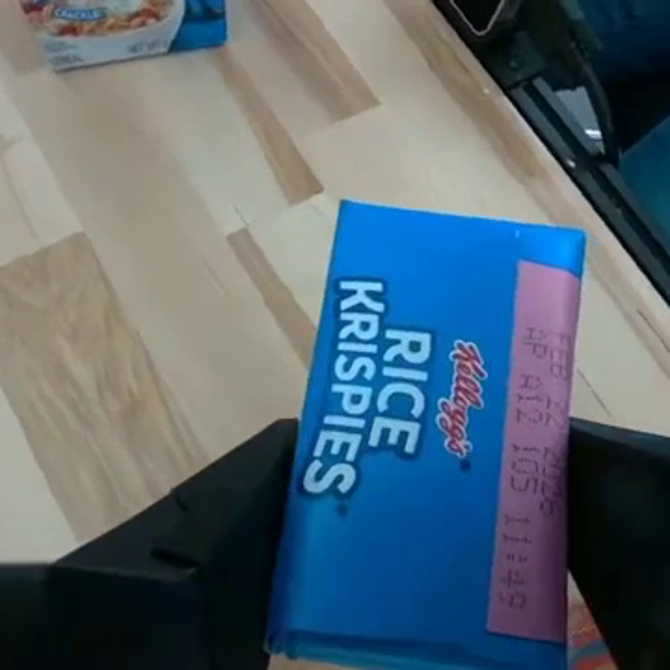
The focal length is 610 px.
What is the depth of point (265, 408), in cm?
21.1
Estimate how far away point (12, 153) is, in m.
0.228
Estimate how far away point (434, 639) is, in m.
0.076
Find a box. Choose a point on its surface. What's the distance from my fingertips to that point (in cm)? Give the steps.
Where the fingertips would meet: pixel (416, 447), depth: about 11.0 cm
Box: pixel (90, 30), depth: about 23.1 cm
Ahead = object depth - fingertip depth = 23.1 - 11.0 = 12.1 cm
Right of the fingertips: about -11.5 cm
Down from the fingertips: about -13.9 cm
Total distance = sqrt(ahead^2 + right^2 + down^2) = sqrt(12.1^2 + (-11.5)^2 + (-13.9)^2) = 21.7 cm
